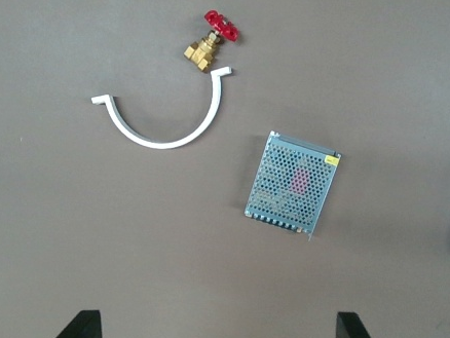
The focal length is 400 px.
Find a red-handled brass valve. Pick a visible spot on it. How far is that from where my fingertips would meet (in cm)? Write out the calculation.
Where the fingertips would meet: at (218, 333), depth ~ 16.4 cm
Red-handled brass valve: at (200, 52), depth ~ 53.2 cm
Ahead = object depth - fingertip depth = 53.2 - 16.4 = 36.8 cm
Right of the fingertips ~ -4.7 cm
Down from the fingertips ~ -23.7 cm
Total distance = sqrt(ahead**2 + right**2 + down**2) = sqrt(36.8**2 + (-4.7)**2 + (-23.7)**2) = 44.0 cm
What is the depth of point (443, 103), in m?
0.55
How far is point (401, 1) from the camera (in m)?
0.53
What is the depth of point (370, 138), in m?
0.57
